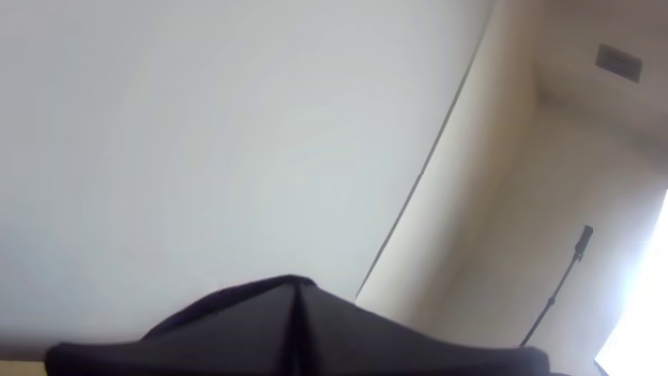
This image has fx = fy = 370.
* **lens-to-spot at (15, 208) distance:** 0.39 m.
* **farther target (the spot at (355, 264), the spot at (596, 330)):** The spot at (596, 330).
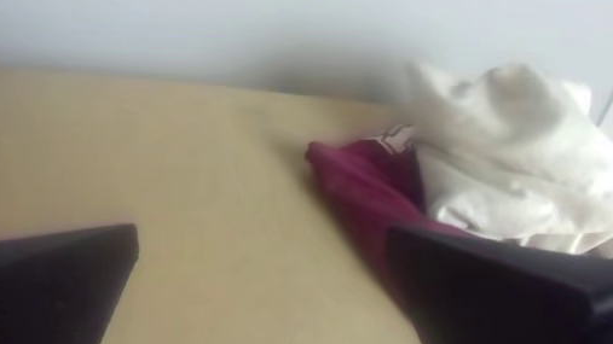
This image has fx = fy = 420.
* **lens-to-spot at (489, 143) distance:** 0.28 m.
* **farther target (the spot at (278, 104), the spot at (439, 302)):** The spot at (278, 104).
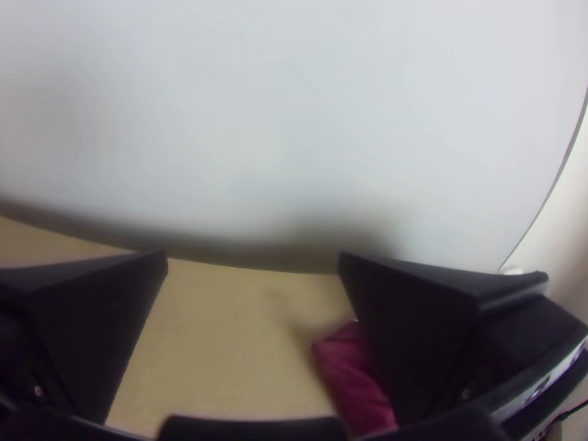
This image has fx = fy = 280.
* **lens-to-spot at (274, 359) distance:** 0.30 m.
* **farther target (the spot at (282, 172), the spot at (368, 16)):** The spot at (282, 172).
